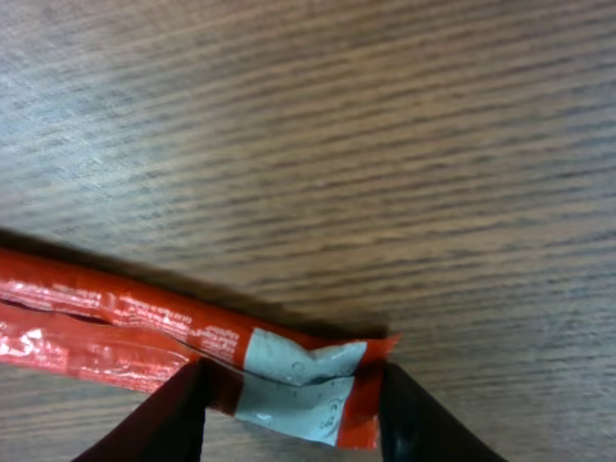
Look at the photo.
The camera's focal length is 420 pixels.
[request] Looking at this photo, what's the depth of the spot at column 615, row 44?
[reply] 79 mm
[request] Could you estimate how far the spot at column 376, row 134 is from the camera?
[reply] 86 mm
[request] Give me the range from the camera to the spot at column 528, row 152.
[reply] 84 mm
